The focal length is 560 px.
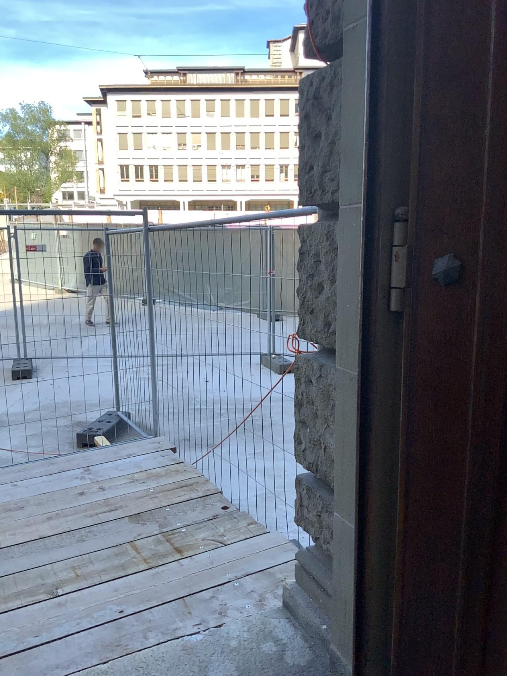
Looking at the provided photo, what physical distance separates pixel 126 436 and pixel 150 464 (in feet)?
2.42

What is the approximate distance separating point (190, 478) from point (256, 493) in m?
0.69

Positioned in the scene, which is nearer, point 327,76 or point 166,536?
point 327,76

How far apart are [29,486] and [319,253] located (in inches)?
103

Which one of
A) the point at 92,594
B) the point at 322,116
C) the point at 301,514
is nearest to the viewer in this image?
the point at 322,116

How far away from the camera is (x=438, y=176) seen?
1156mm

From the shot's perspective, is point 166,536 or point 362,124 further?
point 166,536

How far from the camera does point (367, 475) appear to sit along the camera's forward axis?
138 centimetres

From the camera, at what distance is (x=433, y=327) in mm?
1204

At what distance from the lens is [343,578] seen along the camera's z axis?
6.20 feet

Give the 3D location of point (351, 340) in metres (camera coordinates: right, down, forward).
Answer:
(0.29, 0.03, 1.67)

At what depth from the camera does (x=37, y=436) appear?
14.4 ft

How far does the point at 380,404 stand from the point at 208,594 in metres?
1.60

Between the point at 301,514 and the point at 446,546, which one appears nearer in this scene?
the point at 446,546

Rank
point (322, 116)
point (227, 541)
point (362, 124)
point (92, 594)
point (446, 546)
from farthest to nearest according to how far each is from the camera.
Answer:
point (227, 541) → point (92, 594) → point (322, 116) → point (362, 124) → point (446, 546)

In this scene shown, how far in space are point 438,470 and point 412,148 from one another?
2.30 ft

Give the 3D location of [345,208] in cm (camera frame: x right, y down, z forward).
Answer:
(27, -36, 165)

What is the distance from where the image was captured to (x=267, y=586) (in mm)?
2547

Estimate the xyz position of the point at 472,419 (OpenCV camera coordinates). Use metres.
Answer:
(0.46, 0.19, 1.18)

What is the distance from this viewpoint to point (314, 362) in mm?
2092

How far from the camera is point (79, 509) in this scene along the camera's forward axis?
3.26 meters

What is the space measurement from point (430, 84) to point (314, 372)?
1.15m

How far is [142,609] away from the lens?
2389 millimetres
